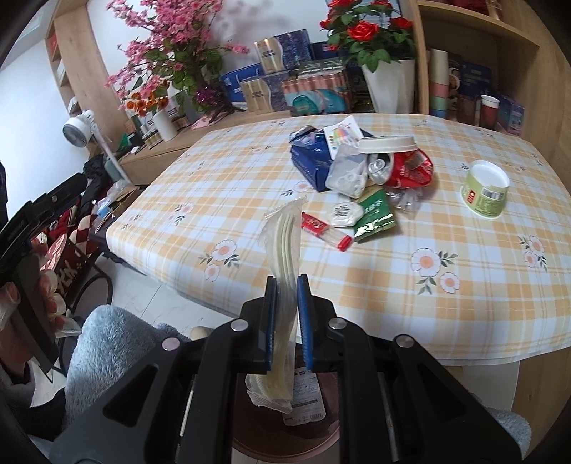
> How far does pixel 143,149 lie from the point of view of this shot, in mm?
1268
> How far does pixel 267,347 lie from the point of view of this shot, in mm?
72
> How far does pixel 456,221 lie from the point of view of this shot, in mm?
235
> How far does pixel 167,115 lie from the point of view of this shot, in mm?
1034
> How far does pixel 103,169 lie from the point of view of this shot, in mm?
1308
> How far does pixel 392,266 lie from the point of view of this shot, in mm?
225
